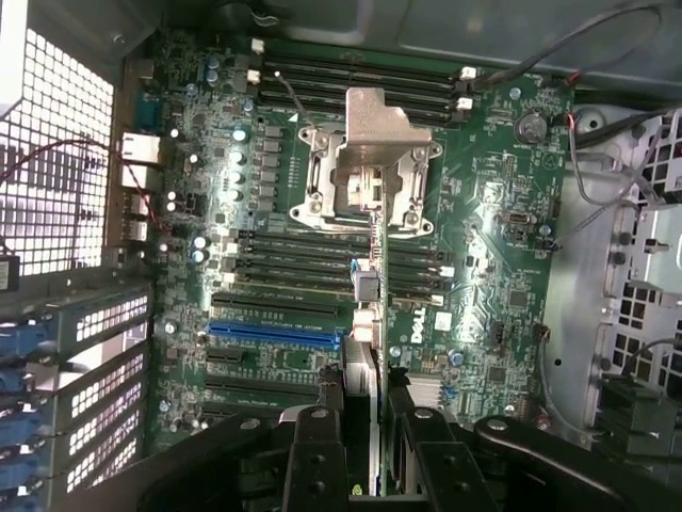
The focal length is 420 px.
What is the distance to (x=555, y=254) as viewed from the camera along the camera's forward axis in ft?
1.039

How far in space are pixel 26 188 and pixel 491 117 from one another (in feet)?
0.930

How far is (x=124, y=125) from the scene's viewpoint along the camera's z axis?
0.885 feet

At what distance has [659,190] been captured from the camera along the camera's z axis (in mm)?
293

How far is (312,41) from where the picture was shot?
0.291m

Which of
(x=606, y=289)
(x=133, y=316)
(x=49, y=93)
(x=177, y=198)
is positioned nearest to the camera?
(x=49, y=93)

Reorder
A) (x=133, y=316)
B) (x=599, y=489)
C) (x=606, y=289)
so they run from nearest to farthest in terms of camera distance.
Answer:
(x=599, y=489) → (x=133, y=316) → (x=606, y=289)

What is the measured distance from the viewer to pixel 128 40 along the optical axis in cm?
23.2

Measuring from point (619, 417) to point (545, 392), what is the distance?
0.063m

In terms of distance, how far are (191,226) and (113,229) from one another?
0.164 feet

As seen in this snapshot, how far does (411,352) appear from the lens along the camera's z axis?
1.013 ft

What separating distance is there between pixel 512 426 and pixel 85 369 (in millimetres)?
214

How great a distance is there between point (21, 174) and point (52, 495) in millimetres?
154

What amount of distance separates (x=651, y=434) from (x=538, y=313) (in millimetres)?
99

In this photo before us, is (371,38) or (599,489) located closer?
(599,489)

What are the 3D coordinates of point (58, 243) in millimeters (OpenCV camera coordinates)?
(-148, -9, 218)

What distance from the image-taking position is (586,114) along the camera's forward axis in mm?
315

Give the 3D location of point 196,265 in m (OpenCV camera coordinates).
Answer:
(-0.103, 0.003, 0.301)

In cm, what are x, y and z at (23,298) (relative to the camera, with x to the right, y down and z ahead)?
(-14.9, 1.7, 19.6)

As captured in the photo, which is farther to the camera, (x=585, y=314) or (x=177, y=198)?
(x=585, y=314)

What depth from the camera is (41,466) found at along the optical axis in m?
0.198

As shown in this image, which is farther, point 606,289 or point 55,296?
point 606,289

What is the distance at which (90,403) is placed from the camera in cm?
22.7
